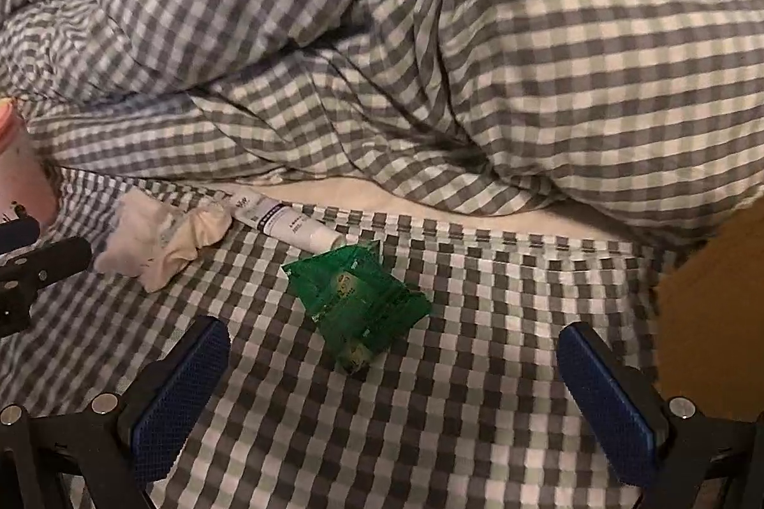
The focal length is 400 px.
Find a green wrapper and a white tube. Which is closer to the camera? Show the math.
Green wrapper: pixel (357, 299), depth ≈ 21.4 cm
White tube: pixel (286, 222), depth ≈ 26.8 cm
Compare the depths: 21.4 < 26.8
Answer: green wrapper
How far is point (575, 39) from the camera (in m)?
0.183
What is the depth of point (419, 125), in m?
0.284
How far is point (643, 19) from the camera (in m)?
0.169
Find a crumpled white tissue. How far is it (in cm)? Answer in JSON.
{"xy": [160, 241], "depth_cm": 22.8}
